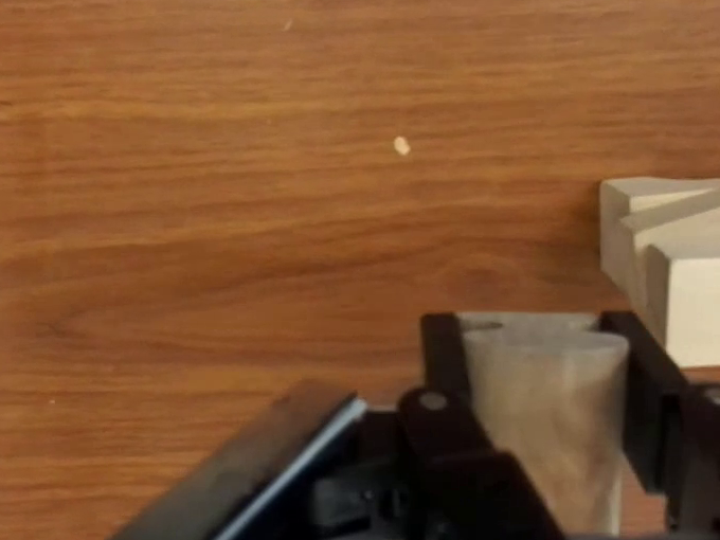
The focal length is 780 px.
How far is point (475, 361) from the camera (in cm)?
15.1
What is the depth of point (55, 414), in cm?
25.8
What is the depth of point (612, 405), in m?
0.150
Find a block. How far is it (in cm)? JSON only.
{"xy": [717, 280], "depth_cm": 18.7}
